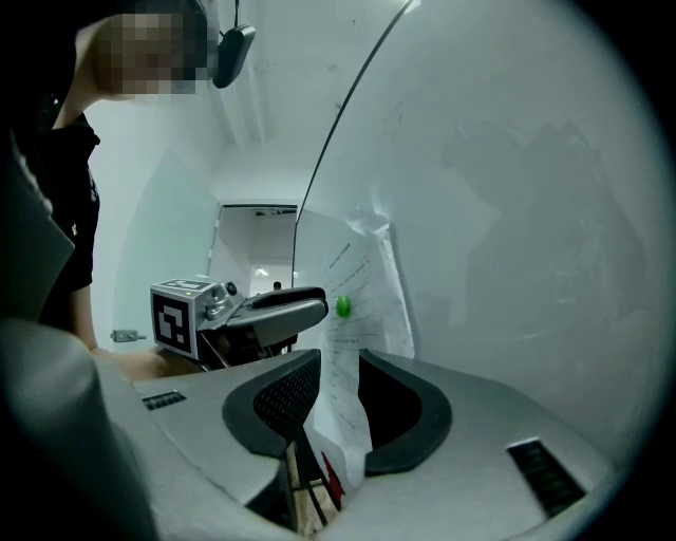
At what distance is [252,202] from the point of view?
159.2cm

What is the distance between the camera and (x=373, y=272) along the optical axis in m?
0.15

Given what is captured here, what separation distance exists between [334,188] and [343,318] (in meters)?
0.24

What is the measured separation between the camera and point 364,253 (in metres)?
0.17

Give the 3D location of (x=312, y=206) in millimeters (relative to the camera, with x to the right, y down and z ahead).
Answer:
(-85, -195, 484)

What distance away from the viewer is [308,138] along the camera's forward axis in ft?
6.48

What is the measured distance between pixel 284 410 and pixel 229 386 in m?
0.03

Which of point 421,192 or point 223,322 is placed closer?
point 421,192

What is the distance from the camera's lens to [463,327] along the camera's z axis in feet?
0.23

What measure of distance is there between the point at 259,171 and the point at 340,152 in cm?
201.4

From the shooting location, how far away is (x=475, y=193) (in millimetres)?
66

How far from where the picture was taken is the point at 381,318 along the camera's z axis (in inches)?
5.16

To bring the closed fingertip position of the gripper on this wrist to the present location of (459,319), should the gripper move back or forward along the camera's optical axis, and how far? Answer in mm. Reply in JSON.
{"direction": "back", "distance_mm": 35}

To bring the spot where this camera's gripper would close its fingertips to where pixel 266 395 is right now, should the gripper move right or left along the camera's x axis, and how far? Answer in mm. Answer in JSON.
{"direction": "left", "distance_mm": 22}

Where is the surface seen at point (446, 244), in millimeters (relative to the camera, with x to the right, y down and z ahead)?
(64, -14, 84)

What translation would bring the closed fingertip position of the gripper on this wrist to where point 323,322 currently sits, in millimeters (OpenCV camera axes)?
(-20, 45, 170)

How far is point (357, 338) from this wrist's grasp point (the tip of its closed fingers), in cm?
6.8

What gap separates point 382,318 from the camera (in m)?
0.13

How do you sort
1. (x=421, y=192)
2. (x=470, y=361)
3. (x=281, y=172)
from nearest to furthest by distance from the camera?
(x=470, y=361) < (x=421, y=192) < (x=281, y=172)

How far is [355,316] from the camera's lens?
17.4cm

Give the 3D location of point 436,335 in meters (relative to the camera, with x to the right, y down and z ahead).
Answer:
(0.059, 0.040, 0.083)

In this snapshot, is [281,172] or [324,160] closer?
[324,160]

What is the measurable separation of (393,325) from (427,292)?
1.59 inches

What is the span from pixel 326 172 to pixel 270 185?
171.0 cm

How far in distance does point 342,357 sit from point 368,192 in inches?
8.12

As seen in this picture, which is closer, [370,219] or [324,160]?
[370,219]

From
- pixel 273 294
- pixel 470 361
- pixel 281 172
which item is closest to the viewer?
pixel 470 361
